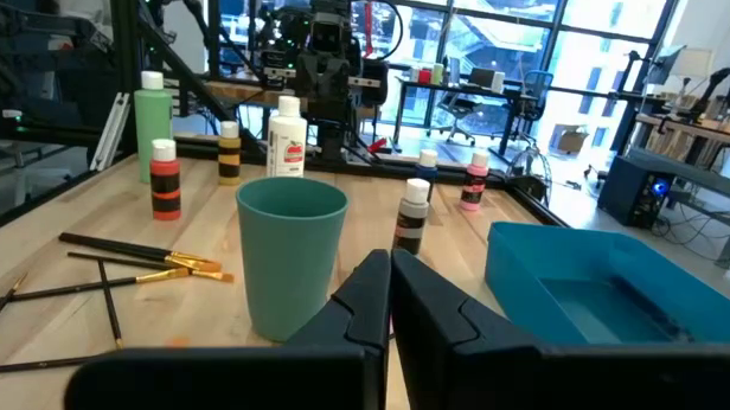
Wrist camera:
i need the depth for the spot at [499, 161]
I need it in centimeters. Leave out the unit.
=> 422.4
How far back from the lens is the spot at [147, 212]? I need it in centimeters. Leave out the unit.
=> 49.4
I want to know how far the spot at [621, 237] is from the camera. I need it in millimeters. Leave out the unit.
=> 468
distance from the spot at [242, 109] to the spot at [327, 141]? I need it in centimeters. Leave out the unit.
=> 112.2
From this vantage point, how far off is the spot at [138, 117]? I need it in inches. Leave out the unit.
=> 21.6
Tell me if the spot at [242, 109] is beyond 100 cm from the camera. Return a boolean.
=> true
